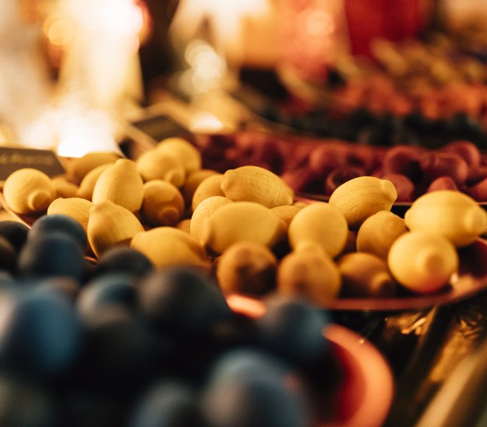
If you stretched a string from the out-of-focus red fruit at (444, 166) straight to the dark blue grape at (183, 303), how long would it be?
9.2 inches.
i need the depth for the out-of-focus red fruit at (444, 166)
18.5 inches.
Width of the dark blue grape at (183, 303) please.
1.0 inches.
depth of the dark blue grape at (183, 303)
11.4 inches.
Actual length of the out-of-focus red fruit at (444, 166), please.
1.1 inches.
